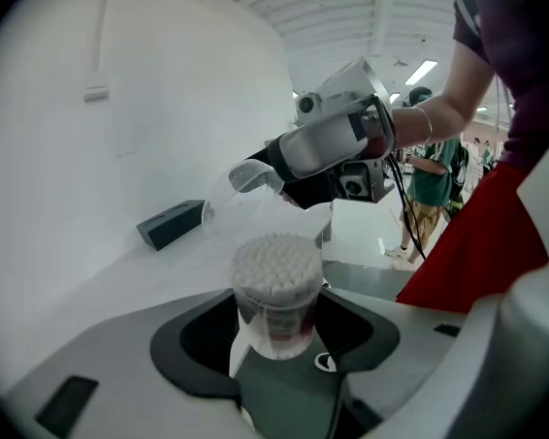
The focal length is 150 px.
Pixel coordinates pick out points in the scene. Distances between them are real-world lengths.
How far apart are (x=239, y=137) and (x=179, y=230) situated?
674 millimetres

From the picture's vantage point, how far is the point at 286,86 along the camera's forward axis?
1330mm

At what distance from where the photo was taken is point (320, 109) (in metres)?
0.133

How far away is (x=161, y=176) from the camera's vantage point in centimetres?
47.6

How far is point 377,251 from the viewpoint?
1.540 meters

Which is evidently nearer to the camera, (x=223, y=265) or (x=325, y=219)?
(x=223, y=265)

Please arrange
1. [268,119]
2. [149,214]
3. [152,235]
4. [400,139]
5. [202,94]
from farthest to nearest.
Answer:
[268,119] > [202,94] > [149,214] > [152,235] > [400,139]

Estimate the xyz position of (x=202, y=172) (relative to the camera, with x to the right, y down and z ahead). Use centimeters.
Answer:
(-34.3, -22.0, 63.8)

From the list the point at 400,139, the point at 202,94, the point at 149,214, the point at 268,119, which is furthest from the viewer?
the point at 268,119

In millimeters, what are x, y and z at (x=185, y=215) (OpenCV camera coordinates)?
(-298, -13, 451)

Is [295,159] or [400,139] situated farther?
[400,139]

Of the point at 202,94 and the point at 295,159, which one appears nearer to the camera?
the point at 295,159

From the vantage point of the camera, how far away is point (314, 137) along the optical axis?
74 mm

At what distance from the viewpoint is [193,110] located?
0.537m

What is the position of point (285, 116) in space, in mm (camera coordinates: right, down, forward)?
(115, -1090, 1359)

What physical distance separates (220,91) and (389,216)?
278.3 cm

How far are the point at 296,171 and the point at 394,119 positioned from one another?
13.1 cm

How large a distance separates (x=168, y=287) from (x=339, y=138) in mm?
359

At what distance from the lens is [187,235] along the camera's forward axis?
0.435m

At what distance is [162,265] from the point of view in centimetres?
31.3

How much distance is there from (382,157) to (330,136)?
0.082 meters

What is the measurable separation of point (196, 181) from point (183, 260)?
42.4 cm

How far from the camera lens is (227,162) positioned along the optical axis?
768 mm
